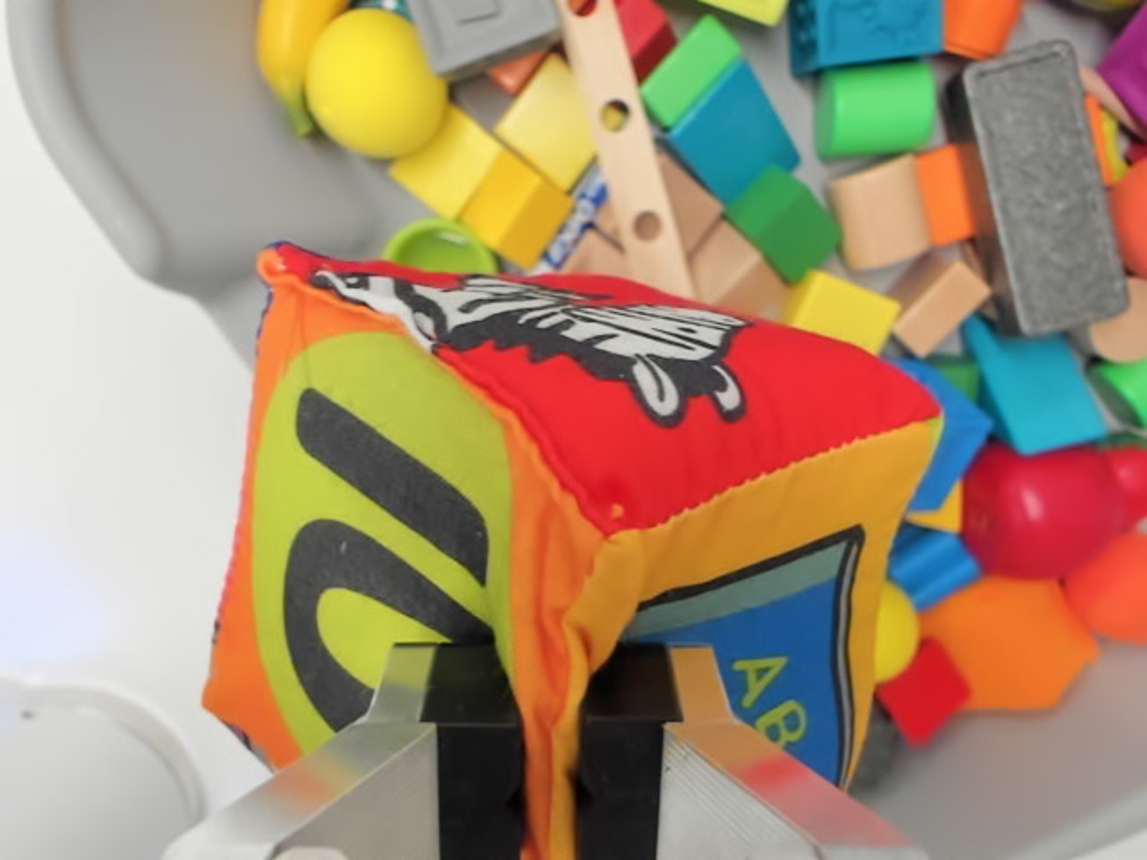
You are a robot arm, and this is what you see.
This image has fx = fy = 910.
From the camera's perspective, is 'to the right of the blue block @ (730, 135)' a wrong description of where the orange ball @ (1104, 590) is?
No
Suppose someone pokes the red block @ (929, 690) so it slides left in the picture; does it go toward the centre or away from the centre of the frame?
Toward the centre
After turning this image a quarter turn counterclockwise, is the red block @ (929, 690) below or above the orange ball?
Below
